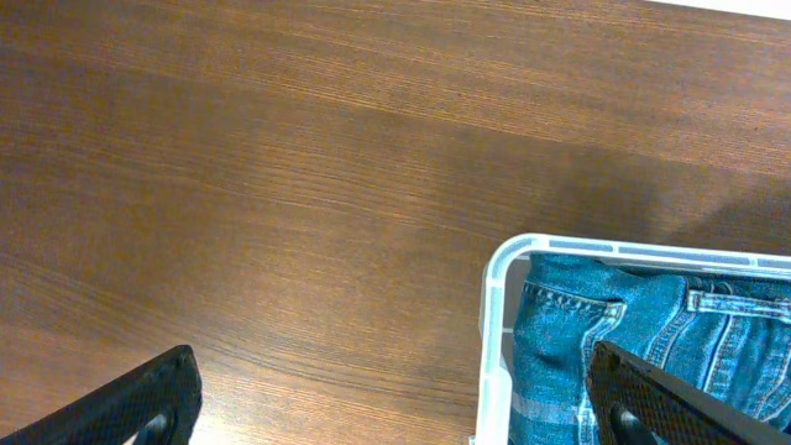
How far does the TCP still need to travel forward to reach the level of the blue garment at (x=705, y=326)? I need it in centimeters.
13.5 cm
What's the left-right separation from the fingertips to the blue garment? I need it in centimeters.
right by 20.4 cm
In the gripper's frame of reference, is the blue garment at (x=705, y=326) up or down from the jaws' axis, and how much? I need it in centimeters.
down by 10.4 cm
